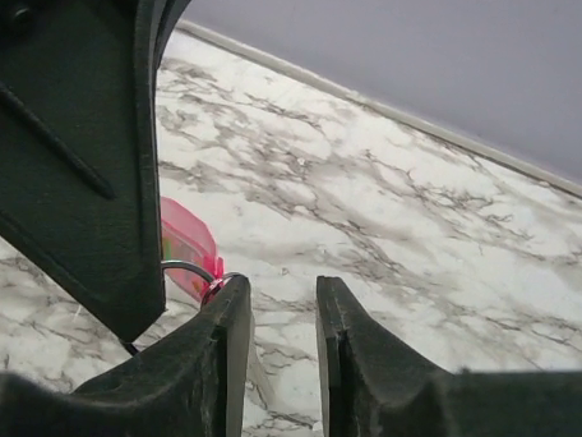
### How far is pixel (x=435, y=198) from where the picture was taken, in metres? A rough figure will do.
It's roughly 0.53 metres from the lens.

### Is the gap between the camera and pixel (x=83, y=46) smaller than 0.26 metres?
Yes.

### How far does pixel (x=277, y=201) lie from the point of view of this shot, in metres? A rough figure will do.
The depth is 0.49 metres.

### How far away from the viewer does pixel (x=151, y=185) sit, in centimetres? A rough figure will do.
Maybe 13 centimetres.

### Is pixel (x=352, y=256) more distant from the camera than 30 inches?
No.

